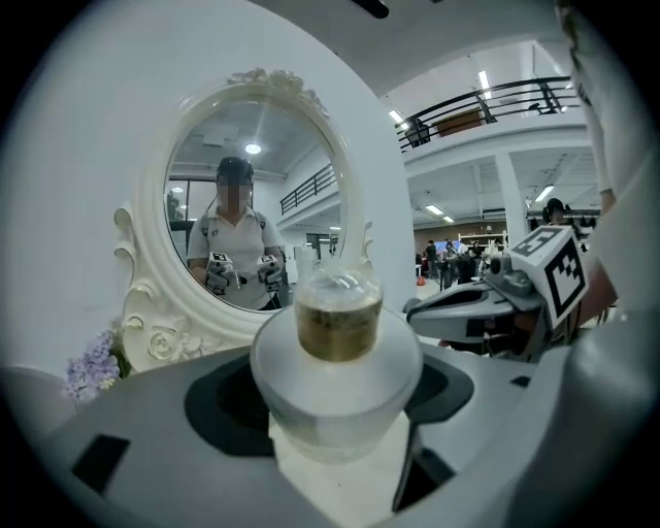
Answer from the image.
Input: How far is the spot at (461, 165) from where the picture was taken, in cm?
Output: 177.4
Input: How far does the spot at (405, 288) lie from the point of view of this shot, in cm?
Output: 75.7
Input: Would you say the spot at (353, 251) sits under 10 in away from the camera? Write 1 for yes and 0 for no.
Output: 0
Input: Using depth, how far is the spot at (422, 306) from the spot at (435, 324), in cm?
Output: 2.9
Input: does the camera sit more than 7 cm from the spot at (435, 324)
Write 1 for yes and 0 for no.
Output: 1
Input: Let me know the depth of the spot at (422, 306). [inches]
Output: 6.1
